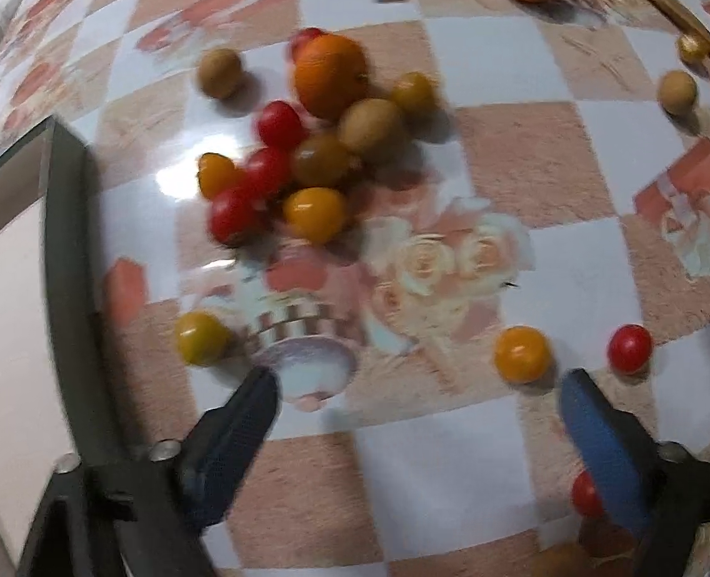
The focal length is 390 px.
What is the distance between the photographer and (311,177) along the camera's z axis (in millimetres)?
143

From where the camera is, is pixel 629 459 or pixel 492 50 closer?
pixel 629 459

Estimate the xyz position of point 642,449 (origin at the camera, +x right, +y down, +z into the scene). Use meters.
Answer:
(0.061, 0.037, 0.062)

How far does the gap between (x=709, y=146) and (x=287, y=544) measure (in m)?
0.303

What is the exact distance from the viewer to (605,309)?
0.452 feet

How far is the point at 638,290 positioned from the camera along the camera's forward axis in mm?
137

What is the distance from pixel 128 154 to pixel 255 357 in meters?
0.130

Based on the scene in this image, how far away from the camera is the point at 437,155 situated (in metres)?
0.155

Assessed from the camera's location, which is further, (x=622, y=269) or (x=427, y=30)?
(x=427, y=30)

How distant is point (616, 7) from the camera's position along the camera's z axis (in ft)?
0.526

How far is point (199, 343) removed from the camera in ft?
0.449

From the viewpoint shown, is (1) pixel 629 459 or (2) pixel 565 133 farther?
(2) pixel 565 133

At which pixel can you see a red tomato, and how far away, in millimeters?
(630, 348), 120 millimeters

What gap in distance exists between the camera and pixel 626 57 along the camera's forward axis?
0.154 m

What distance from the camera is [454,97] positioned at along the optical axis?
15.9 centimetres

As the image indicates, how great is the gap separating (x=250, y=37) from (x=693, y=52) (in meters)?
0.275

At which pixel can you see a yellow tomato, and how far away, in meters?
(523, 354), 0.127 meters

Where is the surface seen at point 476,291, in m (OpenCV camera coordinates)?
(0.047, 0.001, 0.145)

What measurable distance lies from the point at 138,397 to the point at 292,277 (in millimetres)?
94
